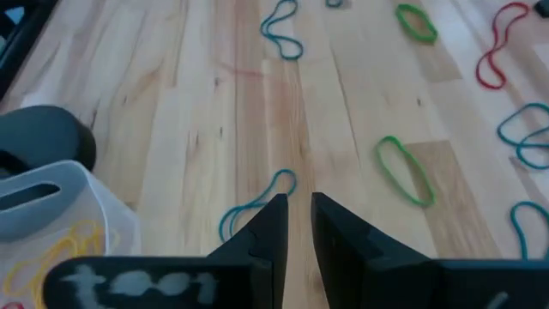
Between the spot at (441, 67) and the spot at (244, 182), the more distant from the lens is the spot at (441, 67).
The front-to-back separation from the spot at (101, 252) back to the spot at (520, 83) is 3.9 centimetres.
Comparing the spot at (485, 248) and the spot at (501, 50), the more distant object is the spot at (501, 50).
